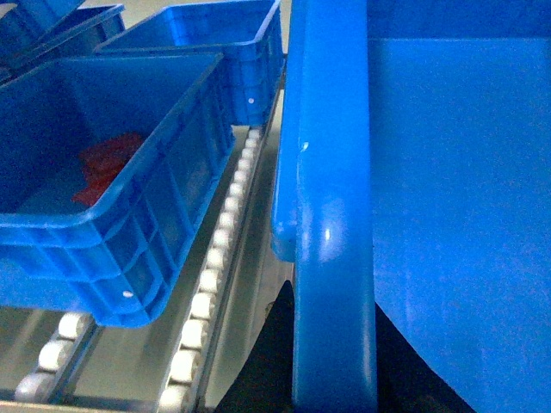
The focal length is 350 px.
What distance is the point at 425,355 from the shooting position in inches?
8.18

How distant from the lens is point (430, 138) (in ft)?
0.84

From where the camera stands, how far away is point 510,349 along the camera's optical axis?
0.21 metres

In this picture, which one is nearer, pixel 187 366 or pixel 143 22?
pixel 187 366

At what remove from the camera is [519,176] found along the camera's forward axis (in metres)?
0.25

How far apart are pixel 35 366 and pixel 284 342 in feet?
1.38

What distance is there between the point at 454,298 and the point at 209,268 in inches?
12.08

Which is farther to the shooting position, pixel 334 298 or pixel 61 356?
pixel 61 356

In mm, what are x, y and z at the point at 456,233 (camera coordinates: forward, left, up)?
(235, -117, -13)

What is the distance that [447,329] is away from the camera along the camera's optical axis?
214 millimetres

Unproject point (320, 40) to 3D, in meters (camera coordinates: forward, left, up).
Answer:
(0.088, -0.009, 0.045)

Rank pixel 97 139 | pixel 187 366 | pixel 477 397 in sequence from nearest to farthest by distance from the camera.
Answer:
pixel 477 397
pixel 187 366
pixel 97 139

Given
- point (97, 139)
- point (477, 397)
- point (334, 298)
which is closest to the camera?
point (334, 298)

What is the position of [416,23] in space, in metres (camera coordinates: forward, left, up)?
(0.237, -0.091, 0.131)

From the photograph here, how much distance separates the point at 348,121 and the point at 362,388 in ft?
0.17

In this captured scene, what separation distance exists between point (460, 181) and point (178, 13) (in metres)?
0.97

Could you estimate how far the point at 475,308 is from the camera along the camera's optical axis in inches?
8.61

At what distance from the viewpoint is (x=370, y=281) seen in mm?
69

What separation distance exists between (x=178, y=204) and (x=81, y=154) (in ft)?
1.05

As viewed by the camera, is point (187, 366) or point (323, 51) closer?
point (323, 51)

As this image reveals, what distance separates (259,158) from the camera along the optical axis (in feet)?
2.10

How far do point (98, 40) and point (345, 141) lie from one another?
3.479 ft

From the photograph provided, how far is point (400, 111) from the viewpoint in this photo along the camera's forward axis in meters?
0.27
